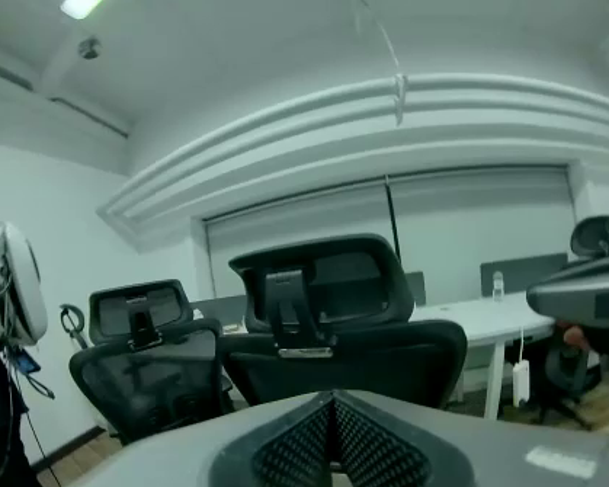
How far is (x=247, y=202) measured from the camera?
6.544 ft

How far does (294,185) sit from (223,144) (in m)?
0.618

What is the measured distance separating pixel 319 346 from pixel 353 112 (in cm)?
138.9

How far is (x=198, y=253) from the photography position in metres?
2.046

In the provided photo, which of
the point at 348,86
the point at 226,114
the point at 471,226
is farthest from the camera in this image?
the point at 226,114

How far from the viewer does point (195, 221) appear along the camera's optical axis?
6.865ft

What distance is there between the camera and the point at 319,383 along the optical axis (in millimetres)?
337

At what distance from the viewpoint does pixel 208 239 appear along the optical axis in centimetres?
216.6

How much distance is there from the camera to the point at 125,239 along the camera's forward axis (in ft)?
6.925

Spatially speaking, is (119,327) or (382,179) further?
(382,179)

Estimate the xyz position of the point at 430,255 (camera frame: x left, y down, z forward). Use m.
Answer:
(-0.973, 0.062, 1.545)

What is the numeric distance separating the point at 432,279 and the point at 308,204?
118.1cm

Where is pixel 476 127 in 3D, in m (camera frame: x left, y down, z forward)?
(-1.183, -0.894, 1.272)

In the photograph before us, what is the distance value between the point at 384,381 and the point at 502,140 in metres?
1.992

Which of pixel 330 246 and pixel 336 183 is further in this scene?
pixel 336 183

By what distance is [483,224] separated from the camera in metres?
1.444

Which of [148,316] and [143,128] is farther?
[143,128]

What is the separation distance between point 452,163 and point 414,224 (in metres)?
0.592

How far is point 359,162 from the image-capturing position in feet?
5.384

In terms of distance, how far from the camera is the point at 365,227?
1730 mm

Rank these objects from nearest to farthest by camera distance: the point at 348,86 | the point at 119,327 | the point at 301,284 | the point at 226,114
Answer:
the point at 301,284 < the point at 119,327 < the point at 348,86 < the point at 226,114

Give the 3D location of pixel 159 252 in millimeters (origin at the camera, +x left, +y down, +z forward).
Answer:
(1538, 41, 2138)

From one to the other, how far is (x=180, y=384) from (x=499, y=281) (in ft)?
5.698
